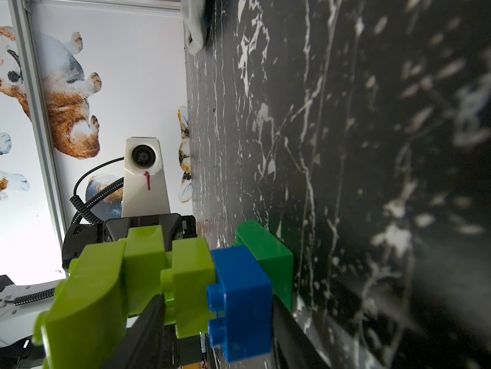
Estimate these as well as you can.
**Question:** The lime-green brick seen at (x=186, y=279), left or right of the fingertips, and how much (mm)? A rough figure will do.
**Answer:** left 14

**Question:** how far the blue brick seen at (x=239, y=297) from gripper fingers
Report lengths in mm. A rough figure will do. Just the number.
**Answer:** 23

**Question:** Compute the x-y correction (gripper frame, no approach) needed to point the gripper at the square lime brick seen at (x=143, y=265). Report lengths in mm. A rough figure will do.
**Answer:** left 35, up 15

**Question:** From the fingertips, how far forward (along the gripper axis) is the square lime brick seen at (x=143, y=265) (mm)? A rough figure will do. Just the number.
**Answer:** 7

